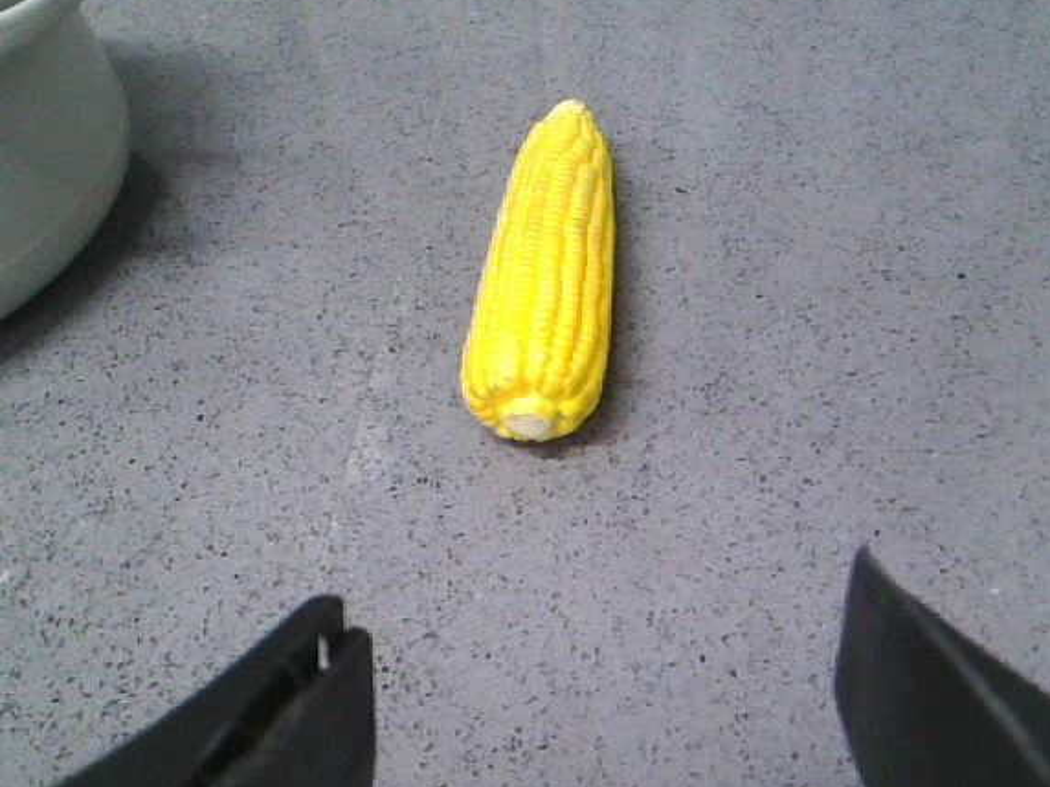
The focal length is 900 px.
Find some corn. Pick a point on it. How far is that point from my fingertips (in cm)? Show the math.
Where the fingertips would meet: pixel (604, 654), depth: about 11.7 cm
Corn: pixel (540, 327), depth: about 30.7 cm
Forward = object depth - fingertip depth = 30.7 - 11.7 = 19.0 cm
Right of the fingertips: about -1.7 cm
Down from the fingertips: about -5.9 cm
Total distance = sqrt(forward^2 + right^2 + down^2) = sqrt(19.0^2 + (-1.7)^2 + (-5.9)^2) = 20.0 cm
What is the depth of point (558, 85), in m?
0.48
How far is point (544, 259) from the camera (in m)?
0.33
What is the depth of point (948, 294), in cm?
37.0
